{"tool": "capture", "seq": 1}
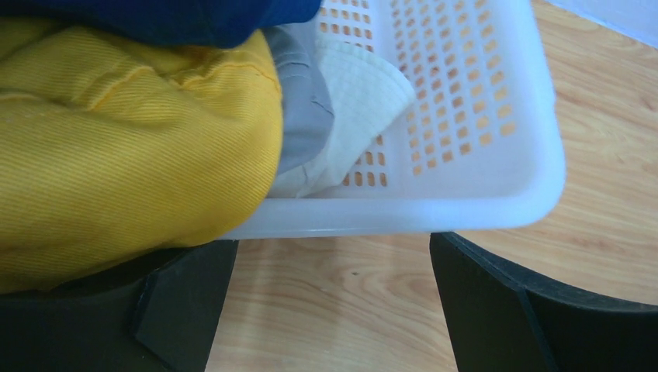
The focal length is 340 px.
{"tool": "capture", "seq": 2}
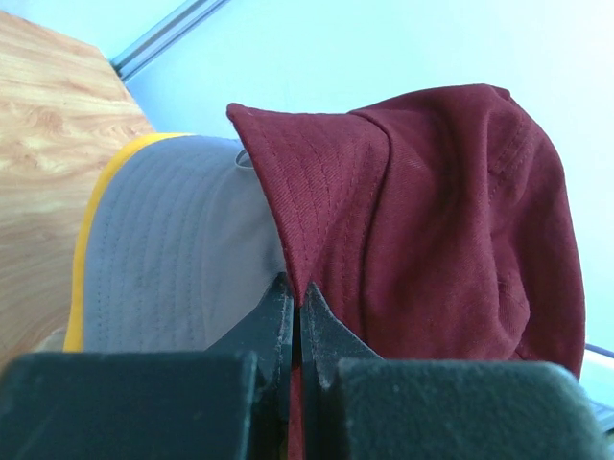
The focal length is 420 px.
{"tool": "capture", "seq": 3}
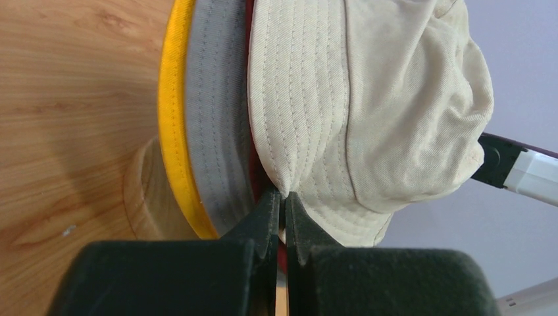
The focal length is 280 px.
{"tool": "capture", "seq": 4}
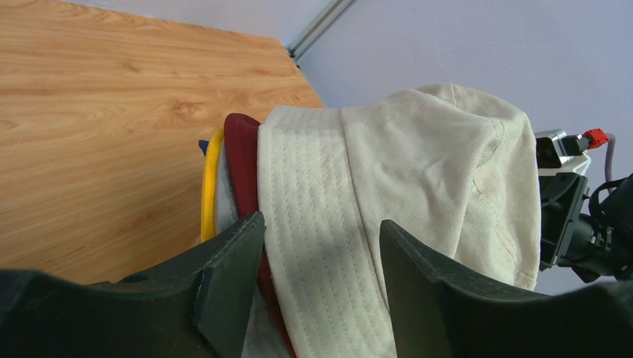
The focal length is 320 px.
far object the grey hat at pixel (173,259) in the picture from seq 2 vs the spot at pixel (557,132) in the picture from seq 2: the spot at pixel (557,132) in the picture from seq 2
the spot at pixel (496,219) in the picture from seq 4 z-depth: 177 mm
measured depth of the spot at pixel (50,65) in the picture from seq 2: 468 mm
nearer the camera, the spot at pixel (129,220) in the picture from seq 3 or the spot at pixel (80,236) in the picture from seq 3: the spot at pixel (80,236) in the picture from seq 3
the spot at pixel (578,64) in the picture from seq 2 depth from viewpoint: 674 mm
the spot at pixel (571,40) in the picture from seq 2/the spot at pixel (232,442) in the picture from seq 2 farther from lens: the spot at pixel (571,40) in the picture from seq 2
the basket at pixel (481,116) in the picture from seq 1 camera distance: 175 mm
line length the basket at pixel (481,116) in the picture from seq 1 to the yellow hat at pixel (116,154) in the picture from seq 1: 164 mm
